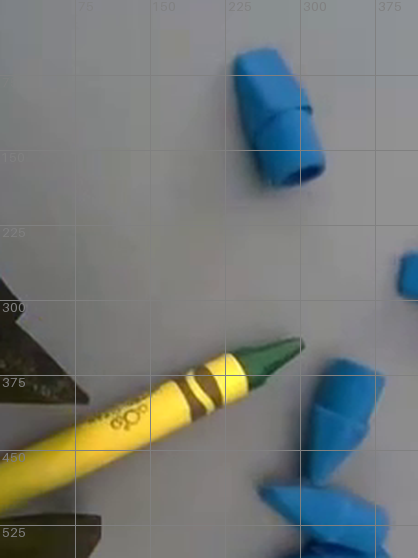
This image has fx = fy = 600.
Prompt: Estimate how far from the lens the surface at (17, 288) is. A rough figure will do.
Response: 10 cm

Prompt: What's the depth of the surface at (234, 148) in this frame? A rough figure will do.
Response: 11 cm

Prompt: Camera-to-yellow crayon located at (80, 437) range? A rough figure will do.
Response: 10 cm

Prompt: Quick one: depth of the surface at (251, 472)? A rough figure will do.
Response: 11 cm

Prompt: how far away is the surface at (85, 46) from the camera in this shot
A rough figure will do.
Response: 11 cm

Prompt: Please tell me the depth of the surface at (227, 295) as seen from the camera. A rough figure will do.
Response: 11 cm

